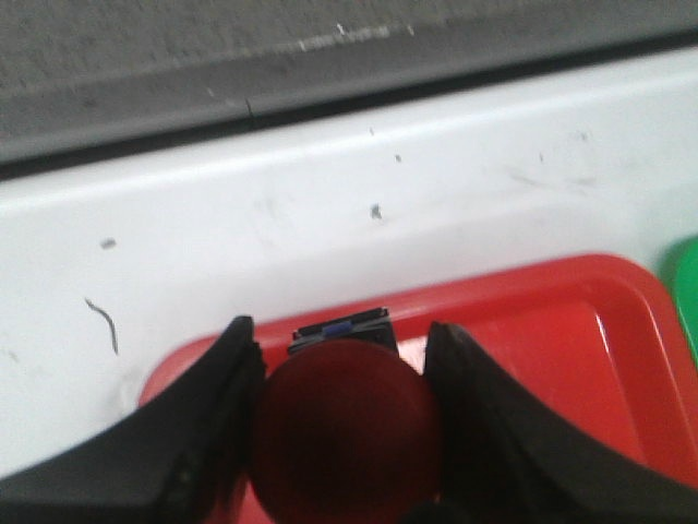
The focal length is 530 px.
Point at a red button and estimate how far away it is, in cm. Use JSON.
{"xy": [347, 431], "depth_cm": 9.7}
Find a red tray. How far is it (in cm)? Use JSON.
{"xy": [567, 317], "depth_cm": 29.0}
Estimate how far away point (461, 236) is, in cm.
30.0
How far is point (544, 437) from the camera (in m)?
0.07
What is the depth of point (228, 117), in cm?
29.4
